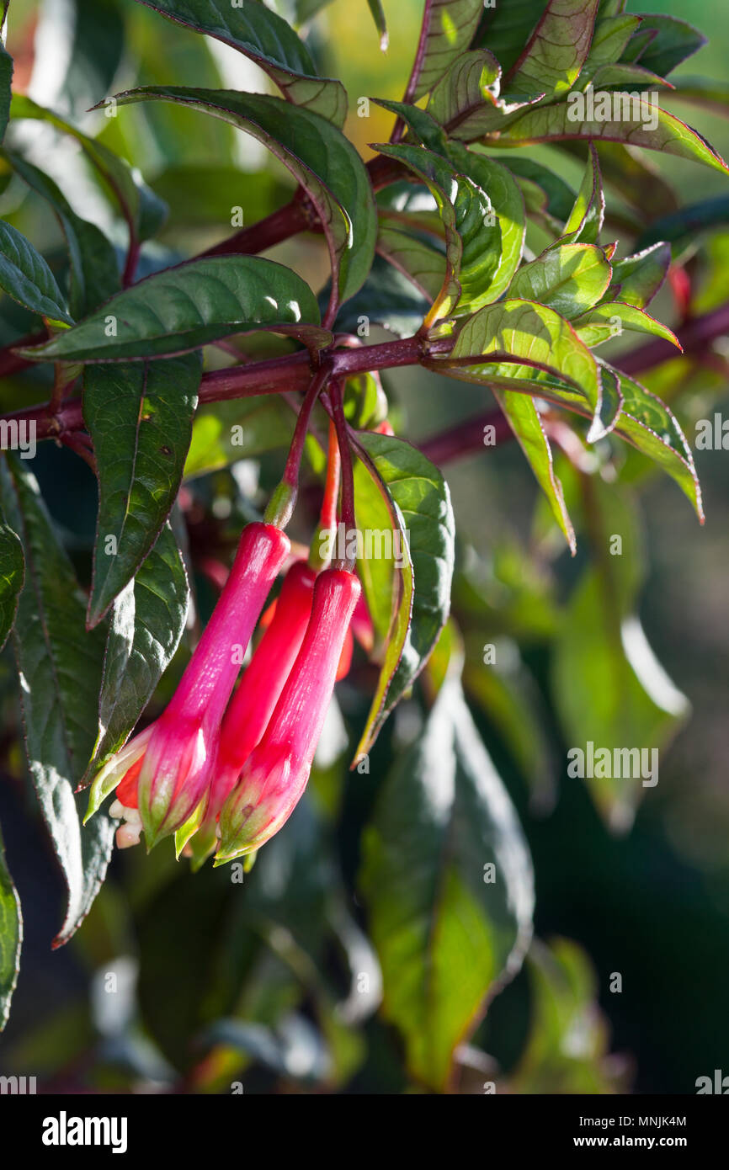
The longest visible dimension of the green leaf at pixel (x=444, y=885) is 8.6 cm.
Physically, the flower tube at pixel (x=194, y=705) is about 4.5 cm in length.
